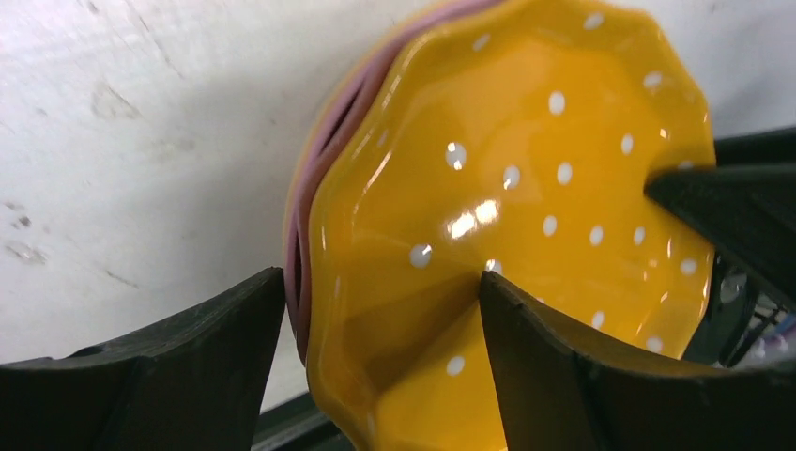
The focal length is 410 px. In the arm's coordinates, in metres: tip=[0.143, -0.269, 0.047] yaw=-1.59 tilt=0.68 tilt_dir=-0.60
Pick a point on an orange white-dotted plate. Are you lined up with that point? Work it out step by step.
Orange white-dotted plate: pixel (540, 105)
Going straight down, the gripper lands at: (381, 276)
Gap right in the picture ~ 0.062 m
Gap up in the picture ~ 0.059 m
Picture right, in the arm's axes = (cos(yaw), sin(yaw)) = (cos(-1.59), sin(-1.59)) = (-0.019, -1.000)
Picture up, in the arm's axes = (-sin(yaw), cos(yaw)) = (1.000, -0.019)
Move = gap right * picture right + gap up * picture up = 0.062 * (-0.019, -1.000) + 0.059 * (1.000, -0.019) = (0.058, -0.063) m
Goal = tip + move = (0.143, -0.269) + (0.058, -0.063) = (0.201, -0.332) m
Distance to move = sqrt(0.058**2 + (-0.063)**2) = 0.086 m
Lined up (within 0.02 m)? 0.086 >= 0.02, so no
